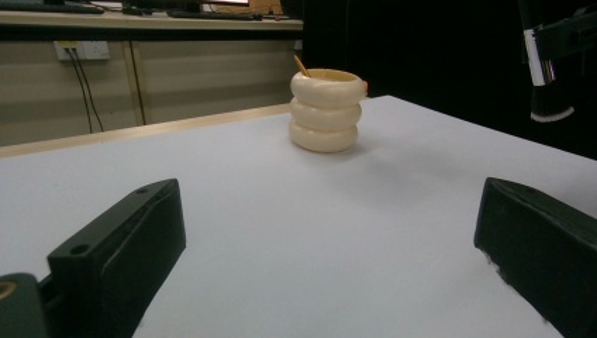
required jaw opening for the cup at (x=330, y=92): 0.10 m
